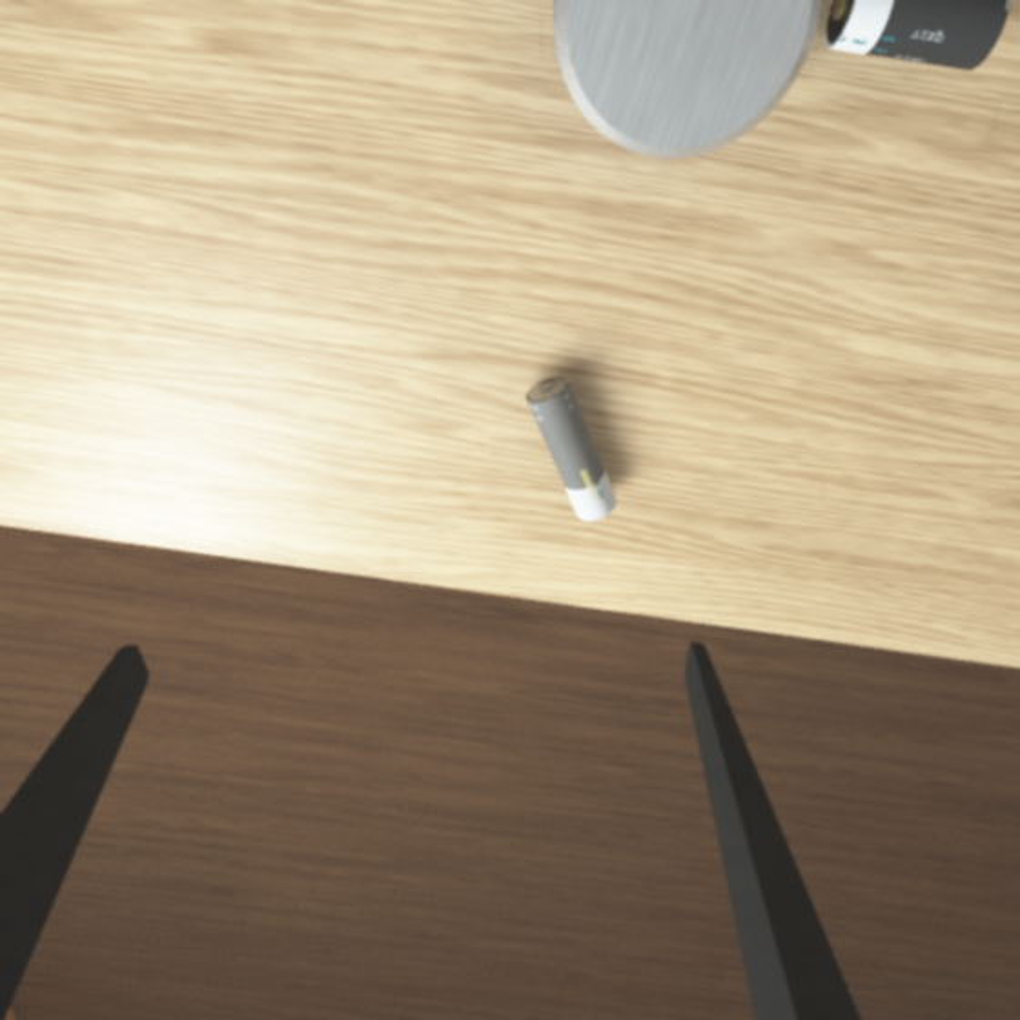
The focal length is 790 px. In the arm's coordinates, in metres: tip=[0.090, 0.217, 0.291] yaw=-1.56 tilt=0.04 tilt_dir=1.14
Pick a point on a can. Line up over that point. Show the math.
Can: at (680, 66)
Going straight down, the gripper lands at: (495, 235)
Gap right in the image ≈ 0.064 m
Gap up in the image ≈ 0.065 m
Image right, in the arm's axes = (cos(yaw), sin(yaw)) = (cos(-1.56), sin(-1.56)) = (0.011, -1.000)
Image up, in the arm's axes = (-sin(yaw), cos(yaw)) = (1.000, 0.011)
Move = gap right * image right + gap up * image up = 0.064 * (0.011, -1.000) + 0.065 * (1.000, 0.011) = (0.066, -0.063) m
Target = tip + move = (0.090, 0.217) + (0.066, -0.063) = (0.156, 0.154) m
Distance to move = sqrt(0.066^2 + (-0.063)^2) = 0.091 m
Already lined up (within 0.02 m)? 0.091 >= 0.02, so no
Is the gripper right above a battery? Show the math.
Battery: at (572, 447)
Going straight down, the gripper lands at: (495, 235)
Gap right in the image ≈ 0.035 m
Gap up in the image ≈ -0.089 m
Image right, in the arm's axes = (cos(yaw), sin(yaw)) = (cos(-1.56), sin(-1.56)) = (0.011, -1.000)
Image up, in the arm's axes = (-sin(yaw), cos(yaw)) = (1.000, 0.011)
Move = gap right * image right + gap up * image up = 0.035 * (0.011, -1.000) + (-0.089) * (1.000, 0.011) = (-0.089, -0.036) m
Target = tip + move = (0.090, 0.217) + (-0.089, -0.036) = (0.001, 0.181) m
Distance to move = sqrt((-0.089)^2 + (-0.036)^2) = 0.096 m
Lined up (within 0.02 m)? 0.096 >= 0.02, so no
